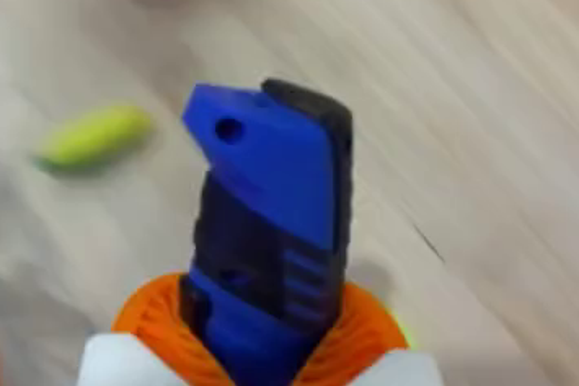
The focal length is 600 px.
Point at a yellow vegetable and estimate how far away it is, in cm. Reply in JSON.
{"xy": [105, 132], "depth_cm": 46.1}
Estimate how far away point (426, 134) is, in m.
0.455
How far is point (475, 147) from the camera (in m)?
0.448
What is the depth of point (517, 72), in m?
0.454
